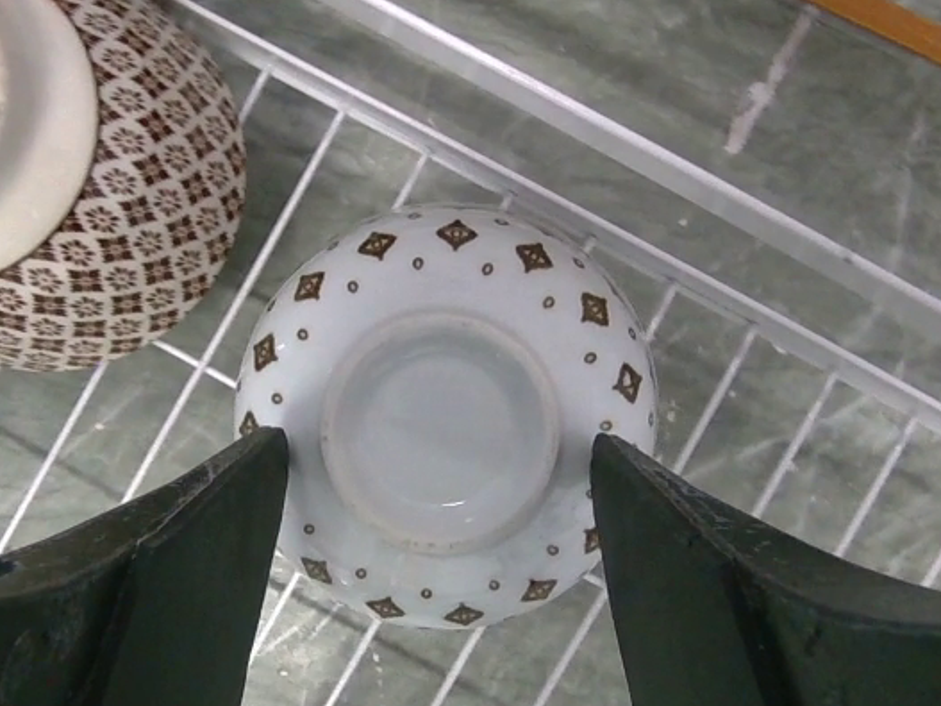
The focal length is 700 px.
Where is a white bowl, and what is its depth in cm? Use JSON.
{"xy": [440, 365], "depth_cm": 14.4}
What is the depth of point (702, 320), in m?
0.241
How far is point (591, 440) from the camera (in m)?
0.150
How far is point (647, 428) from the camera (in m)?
0.160
